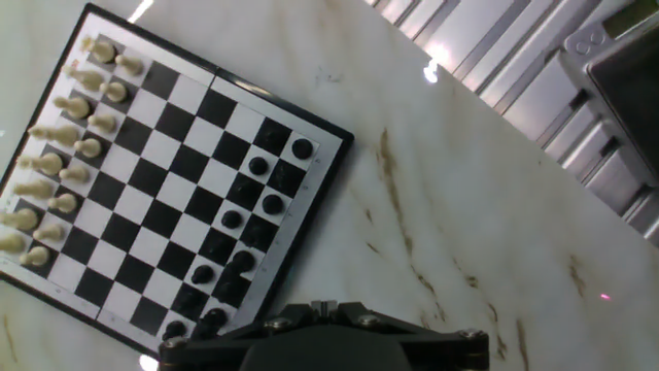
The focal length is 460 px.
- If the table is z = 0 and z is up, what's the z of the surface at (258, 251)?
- Its height is 1.6cm.
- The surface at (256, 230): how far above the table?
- It's 1.7cm up.
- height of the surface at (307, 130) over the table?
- It's 1.6cm up.
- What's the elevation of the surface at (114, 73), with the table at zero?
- Its height is 1.6cm.
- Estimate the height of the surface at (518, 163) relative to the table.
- Its height is 0.0cm.
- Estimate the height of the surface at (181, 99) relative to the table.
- Its height is 1.5cm.
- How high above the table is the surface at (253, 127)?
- Its height is 1.6cm.
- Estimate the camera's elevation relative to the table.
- It's 35.3cm up.
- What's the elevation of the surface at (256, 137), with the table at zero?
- Its height is 1.6cm.
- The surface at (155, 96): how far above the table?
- It's 1.5cm up.
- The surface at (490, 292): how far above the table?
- Its height is 0.0cm.
